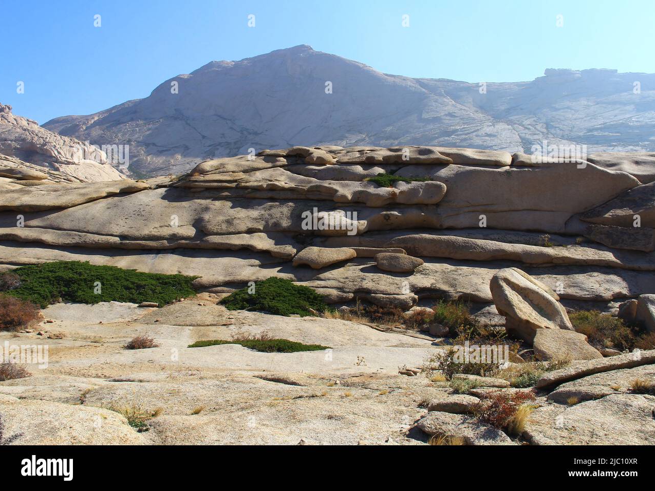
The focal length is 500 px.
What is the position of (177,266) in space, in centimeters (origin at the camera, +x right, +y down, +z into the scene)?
(-589, 82, 1955)

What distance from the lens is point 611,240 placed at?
796 inches

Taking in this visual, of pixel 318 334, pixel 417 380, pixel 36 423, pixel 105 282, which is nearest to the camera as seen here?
pixel 36 423

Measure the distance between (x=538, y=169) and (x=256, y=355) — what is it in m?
16.8

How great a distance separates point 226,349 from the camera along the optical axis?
1211 centimetres

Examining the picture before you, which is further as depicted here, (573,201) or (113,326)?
(573,201)

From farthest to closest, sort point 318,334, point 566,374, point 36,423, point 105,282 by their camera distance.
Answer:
point 105,282
point 318,334
point 566,374
point 36,423

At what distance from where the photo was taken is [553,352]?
11512 millimetres

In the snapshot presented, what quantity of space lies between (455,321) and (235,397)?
10112mm

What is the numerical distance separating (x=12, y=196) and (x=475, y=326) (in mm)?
20267

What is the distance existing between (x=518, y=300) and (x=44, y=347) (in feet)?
40.5

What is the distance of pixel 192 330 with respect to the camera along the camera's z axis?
1437cm

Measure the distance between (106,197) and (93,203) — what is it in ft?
2.25

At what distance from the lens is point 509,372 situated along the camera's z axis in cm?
886

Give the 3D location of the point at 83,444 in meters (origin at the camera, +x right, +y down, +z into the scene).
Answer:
(-2.10, 1.72, 4.29)

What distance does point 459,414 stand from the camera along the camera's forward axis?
225 inches

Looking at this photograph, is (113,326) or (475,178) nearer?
(113,326)

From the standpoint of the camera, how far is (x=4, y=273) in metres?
17.5

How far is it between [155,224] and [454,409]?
18.0 m

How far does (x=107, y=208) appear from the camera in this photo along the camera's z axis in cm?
2222

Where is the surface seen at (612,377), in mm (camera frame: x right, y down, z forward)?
(3911, 1811, 6818)

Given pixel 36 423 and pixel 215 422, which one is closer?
pixel 36 423

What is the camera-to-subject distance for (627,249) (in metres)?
19.9
